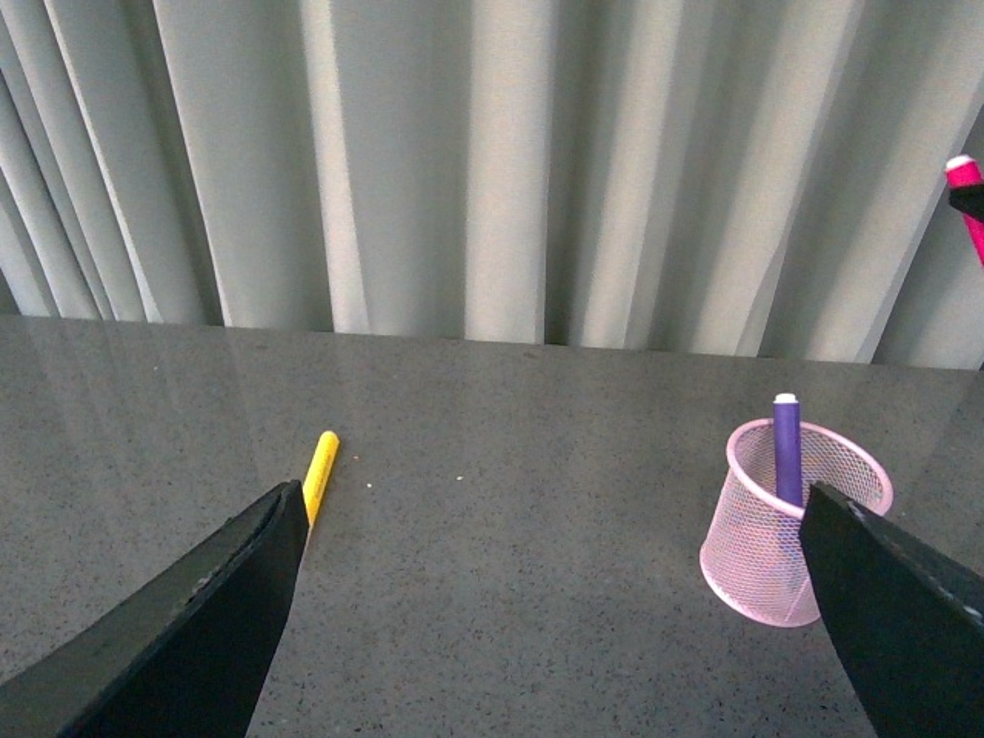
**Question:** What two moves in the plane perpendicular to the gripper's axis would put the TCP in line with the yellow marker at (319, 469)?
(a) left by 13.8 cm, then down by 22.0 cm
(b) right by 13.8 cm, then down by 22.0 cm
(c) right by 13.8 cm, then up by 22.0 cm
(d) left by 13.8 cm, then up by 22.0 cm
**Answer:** a

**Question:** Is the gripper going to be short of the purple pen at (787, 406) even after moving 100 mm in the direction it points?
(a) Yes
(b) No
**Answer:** a

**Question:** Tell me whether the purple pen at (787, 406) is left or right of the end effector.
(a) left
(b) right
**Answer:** b

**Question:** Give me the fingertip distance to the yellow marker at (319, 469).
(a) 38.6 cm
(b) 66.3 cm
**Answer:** a

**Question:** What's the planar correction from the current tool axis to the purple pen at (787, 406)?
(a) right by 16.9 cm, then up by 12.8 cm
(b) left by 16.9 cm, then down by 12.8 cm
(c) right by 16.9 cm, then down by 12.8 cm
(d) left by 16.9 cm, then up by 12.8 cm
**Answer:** c

